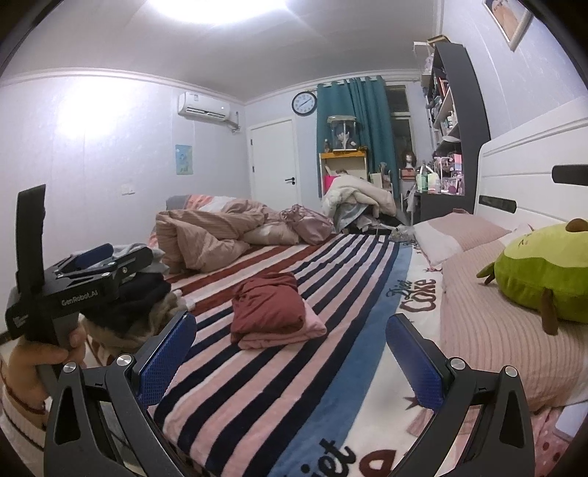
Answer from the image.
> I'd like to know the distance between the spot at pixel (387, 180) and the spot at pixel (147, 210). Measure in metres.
2.97 m
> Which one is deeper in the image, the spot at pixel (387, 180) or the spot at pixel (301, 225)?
The spot at pixel (387, 180)
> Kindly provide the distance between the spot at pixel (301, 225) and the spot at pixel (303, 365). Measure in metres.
0.93 m
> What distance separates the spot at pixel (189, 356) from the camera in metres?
0.41 m
